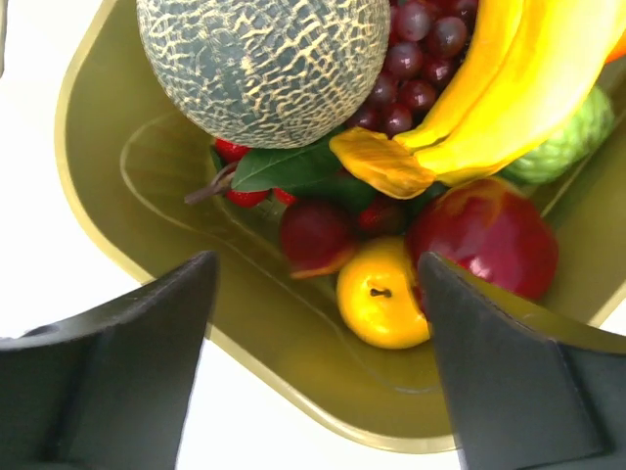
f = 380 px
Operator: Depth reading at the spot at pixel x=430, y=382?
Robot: Roughly 20.0 cm
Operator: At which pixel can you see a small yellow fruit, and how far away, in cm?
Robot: x=380, y=293, 23.9 cm
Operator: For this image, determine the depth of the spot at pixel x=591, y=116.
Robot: Roughly 20.2 cm
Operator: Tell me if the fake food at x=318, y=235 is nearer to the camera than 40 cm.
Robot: Yes
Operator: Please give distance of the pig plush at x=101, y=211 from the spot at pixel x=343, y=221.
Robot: The camera can't see the pig plush from here.
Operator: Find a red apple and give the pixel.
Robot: x=484, y=235
